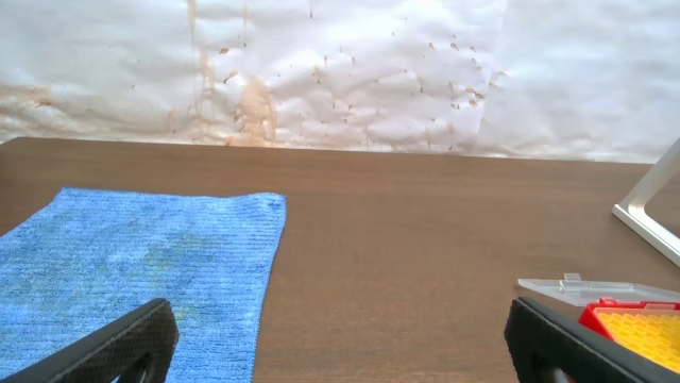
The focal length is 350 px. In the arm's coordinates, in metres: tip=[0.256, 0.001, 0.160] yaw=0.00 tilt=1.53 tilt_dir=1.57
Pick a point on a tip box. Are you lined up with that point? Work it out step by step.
Tip box: pixel (638, 326)
Where the gripper would land if it went straight down: below the picture
Offset right in the picture ≈ 0.235 m
Offset up in the picture ≈ 0.129 m
Picture right, in the arm's axes = (cos(yaw), sin(yaw)) = (cos(0.00), sin(0.00)) = (1.000, 0.000)
Picture up, in the arm's axes = (-sin(yaw), cos(yaw)) = (0.000, 1.000)
Move = offset right × picture right + offset up × picture up = 0.235 × (1.000, 0.000) + 0.129 × (0.000, 1.000) = (0.235, 0.129) m
Target = tip + move = (0.256, 0.001) + (0.235, 0.129) = (0.491, 0.130) m
Length of the move = √(0.235² + 0.129²) = 0.268 m
Lined up (within 0.02 m)? 0.268 ≥ 0.02, so no
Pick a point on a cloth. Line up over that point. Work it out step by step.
Cloth: pixel (126, 265)
Where the gripper would land if it went straight down: below the picture
Offset right in the picture ≈ -0.208 m
Offset up in the picture ≈ 0.180 m
Picture right, in the arm's axes = (cos(yaw), sin(yaw)) = (cos(0.00), sin(0.00)) = (1.000, 0.000)
Picture up, in the arm's axes = (-sin(yaw), cos(yaw)) = (0.000, 1.000)
Move = offset right × picture right + offset up × picture up = -0.208 × (1.000, 0.000) + 0.180 × (0.000, 1.000) = (-0.208, 0.180) m
Target = tip + move = (0.256, 0.001) + (-0.208, 0.180) = (0.048, 0.181) m
Length of the move = √((-0.208)² + 0.180²) = 0.275 m
Lined up before moving (within 0.02 m)? 0.275 ≥ 0.02, so no
